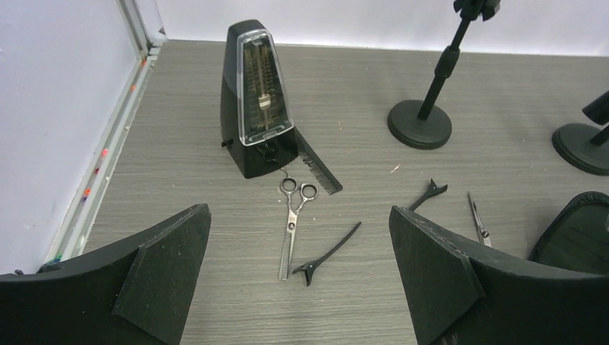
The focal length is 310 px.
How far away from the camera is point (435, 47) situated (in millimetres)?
713

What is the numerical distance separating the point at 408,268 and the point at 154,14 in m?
0.718

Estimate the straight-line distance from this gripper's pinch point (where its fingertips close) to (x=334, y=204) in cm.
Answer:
29.9

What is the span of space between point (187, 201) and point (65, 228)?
182 millimetres

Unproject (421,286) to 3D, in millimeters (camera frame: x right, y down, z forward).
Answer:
(41, 40, 109)

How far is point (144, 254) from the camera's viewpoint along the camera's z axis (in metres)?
0.088

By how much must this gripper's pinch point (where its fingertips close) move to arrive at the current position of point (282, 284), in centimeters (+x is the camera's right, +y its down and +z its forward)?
(-2.3, 11.6, 22.4)

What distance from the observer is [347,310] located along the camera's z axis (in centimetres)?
36.1

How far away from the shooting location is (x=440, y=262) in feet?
0.310

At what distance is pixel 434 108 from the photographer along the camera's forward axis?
0.550m

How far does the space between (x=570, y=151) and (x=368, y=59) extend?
399 millimetres

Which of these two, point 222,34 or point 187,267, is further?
point 222,34

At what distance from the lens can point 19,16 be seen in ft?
1.215

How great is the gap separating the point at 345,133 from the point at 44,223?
1.492 feet

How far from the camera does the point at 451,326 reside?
0.088 m

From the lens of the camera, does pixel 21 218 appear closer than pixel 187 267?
No

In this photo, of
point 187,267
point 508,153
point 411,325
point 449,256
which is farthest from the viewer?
point 508,153

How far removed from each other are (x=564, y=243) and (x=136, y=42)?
2.730ft

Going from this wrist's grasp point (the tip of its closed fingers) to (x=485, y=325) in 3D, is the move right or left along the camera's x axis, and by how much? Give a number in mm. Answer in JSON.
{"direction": "right", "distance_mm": 45}

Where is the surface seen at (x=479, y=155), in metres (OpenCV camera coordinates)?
(0.293, -0.030, 0.517)

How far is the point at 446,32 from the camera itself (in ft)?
2.249

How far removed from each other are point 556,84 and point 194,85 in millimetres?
742

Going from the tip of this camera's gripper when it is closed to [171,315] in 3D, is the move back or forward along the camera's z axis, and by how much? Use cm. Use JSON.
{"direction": "back", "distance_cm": 4.4}

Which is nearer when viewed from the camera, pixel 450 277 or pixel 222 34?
pixel 450 277

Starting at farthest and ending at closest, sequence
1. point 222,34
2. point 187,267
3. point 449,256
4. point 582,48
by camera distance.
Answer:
point 582,48 > point 222,34 > point 187,267 > point 449,256

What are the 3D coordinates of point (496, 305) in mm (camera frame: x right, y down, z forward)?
(42, 29, 67)

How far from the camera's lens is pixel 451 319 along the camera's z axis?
8.8 cm
